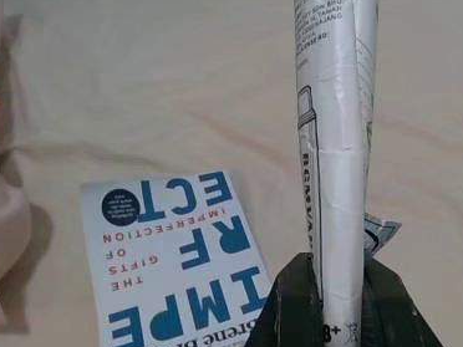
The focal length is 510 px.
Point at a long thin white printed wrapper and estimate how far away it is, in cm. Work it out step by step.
Pixel: (330, 124)
Opposite edges: (302, 163), (363, 159)
Size in pixels = sqrt((363 - 302)**2 + (163 - 159)**2) = 61 px
Physical size ~ 1.1 cm
Distance = focal length * physical size / size in pixels = 510 * 1.1 / 61 = 9.2 cm
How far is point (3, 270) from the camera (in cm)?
44.3
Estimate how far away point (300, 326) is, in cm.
7.4
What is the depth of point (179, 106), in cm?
60.5
